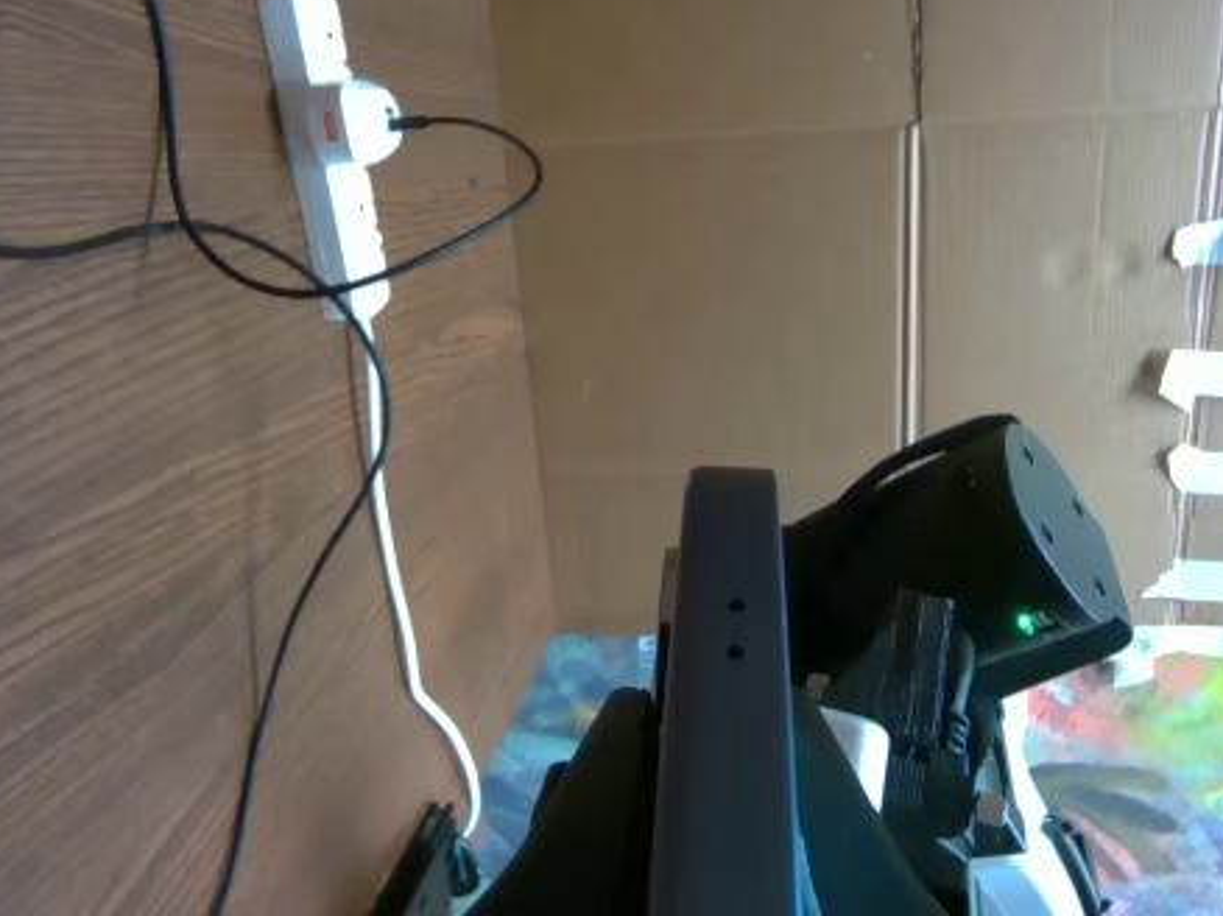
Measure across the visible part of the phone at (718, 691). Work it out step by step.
True size ≈ 1.1 cm
Edges: (665, 691), (791, 691)
Size in pixels = 791 - 665 = 126 px
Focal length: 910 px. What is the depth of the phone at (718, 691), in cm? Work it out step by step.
Distance = focal length * true size / size in pixels = 910 * 1.1 / 126 = 7.9 cm
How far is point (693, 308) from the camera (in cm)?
99.5
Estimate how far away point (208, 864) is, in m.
0.469
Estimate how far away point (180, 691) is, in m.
0.454
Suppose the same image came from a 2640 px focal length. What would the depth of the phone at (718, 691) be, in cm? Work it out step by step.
Distance = focal length * true size / size in pixels = 2640 * 1.1 / 126 = 23.0 cm
